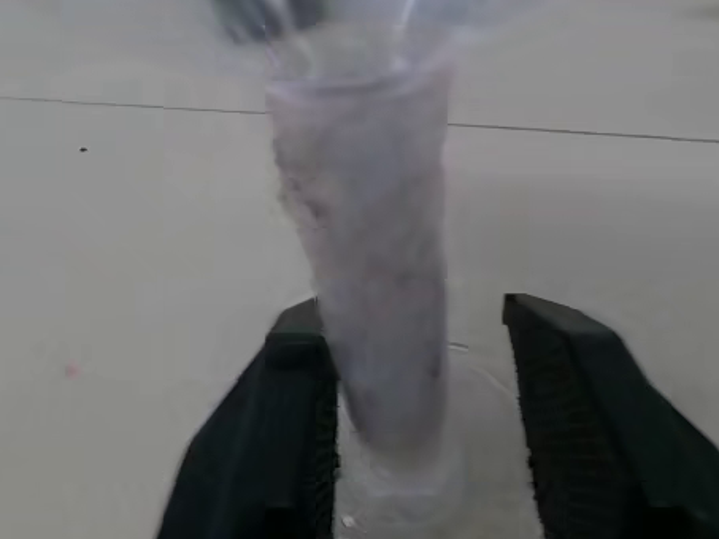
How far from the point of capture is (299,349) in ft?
0.246

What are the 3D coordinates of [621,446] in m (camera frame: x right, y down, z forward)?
(0.027, 0.018, 0.063)

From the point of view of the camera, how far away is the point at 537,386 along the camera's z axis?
0.275 feet

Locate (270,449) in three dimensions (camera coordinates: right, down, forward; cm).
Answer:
(-0.9, 1.9, 6.5)

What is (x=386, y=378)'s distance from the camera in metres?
0.082

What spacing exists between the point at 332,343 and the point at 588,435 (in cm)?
3.1

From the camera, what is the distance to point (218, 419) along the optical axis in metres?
0.070

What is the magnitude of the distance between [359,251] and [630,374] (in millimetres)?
34

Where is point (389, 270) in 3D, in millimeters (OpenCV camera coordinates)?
(4, 0, 74)

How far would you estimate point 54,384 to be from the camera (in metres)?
0.158

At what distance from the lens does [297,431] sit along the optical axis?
66 millimetres

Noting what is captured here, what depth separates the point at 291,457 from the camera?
0.064 meters

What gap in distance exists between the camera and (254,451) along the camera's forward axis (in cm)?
6.5

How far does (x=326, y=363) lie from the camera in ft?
0.250
